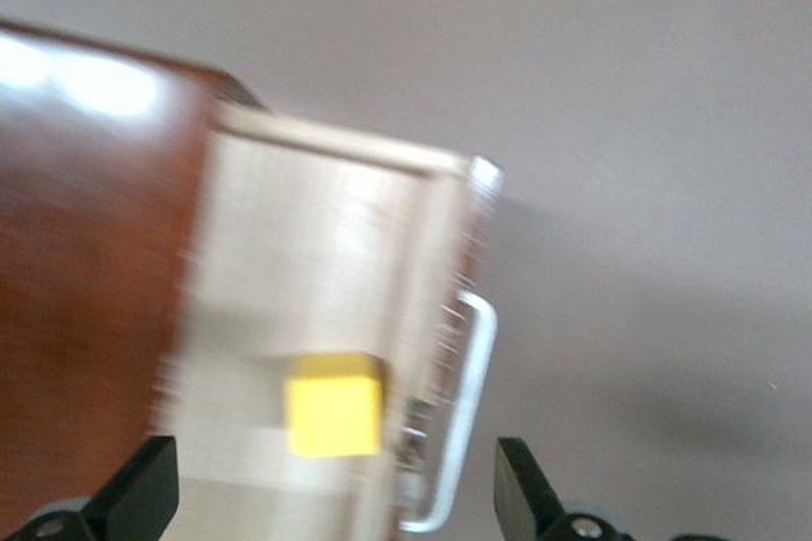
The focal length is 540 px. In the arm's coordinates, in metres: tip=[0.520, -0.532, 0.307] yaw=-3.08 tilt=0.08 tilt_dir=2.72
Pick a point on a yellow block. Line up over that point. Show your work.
Yellow block: pixel (332, 388)
Spot straight below the gripper: (334, 329)
Gap right in the image ≈ -0.002 m
Gap up in the image ≈ -0.025 m
Image right, in the arm's axes = (cos(yaw), sin(yaw)) = (cos(-3.08), sin(-3.08)) = (-0.998, -0.062)
Image up, in the arm's axes = (-sin(yaw), cos(yaw)) = (0.062, -0.998)
Move = gap right × image right + gap up × image up = -0.002 × (-0.998, -0.062) + (-0.025) × (0.062, -0.998) = (0.000, 0.025) m
Goal = tip + move = (0.520, -0.532) + (0.000, 0.025) = (0.520, -0.507) m
Length of the move = √(0.000² + 0.025²) = 0.025 m
Already lined up (within 0.02 m)? 0.025 ≥ 0.02, so no
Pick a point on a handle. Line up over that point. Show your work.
Handle: pixel (484, 324)
Spot straight below the gripper: (334, 329)
Gap right in the image ≈ 0.136 m
Gap up in the image ≈ -0.038 m
Image right, in the arm's axes = (cos(yaw), sin(yaw)) = (cos(-3.08), sin(-3.08)) = (-0.998, -0.062)
Image up, in the arm's axes = (-sin(yaw), cos(yaw)) = (0.062, -0.998)
Move = gap right × image right + gap up × image up = 0.136 × (-0.998, -0.062) + (-0.038) × (0.062, -0.998) = (-0.138, 0.029) m
Goal = tip + move = (0.520, -0.532) + (-0.138, 0.029) = (0.382, -0.503) m
Length of the move = √((-0.138)² + 0.029²) = 0.141 m
Already lined up (within 0.02 m)? 0.141 ≥ 0.02, so no
